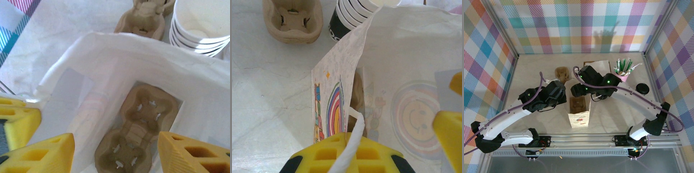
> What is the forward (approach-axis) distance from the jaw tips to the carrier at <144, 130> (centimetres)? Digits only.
15.8
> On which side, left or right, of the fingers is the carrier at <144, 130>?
right
